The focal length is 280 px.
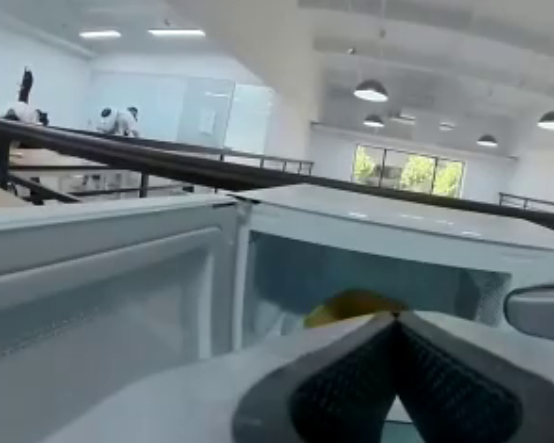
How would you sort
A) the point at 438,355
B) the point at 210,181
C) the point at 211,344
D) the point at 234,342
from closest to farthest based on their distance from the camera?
the point at 438,355 < the point at 211,344 < the point at 234,342 < the point at 210,181

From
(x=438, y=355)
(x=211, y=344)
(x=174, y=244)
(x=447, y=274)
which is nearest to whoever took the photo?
(x=438, y=355)

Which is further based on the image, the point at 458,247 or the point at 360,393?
the point at 458,247

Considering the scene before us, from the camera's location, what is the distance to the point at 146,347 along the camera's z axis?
0.773 feet

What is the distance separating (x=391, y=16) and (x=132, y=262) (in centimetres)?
472.3

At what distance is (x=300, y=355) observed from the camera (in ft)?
0.263

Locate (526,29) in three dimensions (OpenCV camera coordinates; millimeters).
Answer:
(3490, -2878, 2466)

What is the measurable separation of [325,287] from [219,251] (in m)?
0.345

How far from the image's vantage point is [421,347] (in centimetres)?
8.3

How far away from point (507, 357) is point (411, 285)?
505 mm

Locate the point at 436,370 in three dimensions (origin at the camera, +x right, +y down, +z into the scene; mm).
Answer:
(44, 48, 74)

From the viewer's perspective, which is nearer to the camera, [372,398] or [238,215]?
[372,398]

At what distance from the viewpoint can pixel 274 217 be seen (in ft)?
0.980

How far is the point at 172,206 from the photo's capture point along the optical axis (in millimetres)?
223

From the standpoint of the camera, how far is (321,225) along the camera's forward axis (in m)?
0.281

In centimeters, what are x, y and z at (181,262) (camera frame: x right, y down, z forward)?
(-8.0, 3.5, 25.2)

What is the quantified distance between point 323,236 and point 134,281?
0.542ft

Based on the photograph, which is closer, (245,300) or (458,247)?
(458,247)

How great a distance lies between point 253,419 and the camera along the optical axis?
0.056 meters

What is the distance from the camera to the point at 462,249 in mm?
232

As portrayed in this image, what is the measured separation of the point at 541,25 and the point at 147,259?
5080 millimetres

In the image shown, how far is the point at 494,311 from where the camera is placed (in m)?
0.253

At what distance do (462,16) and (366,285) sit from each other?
15.233 ft
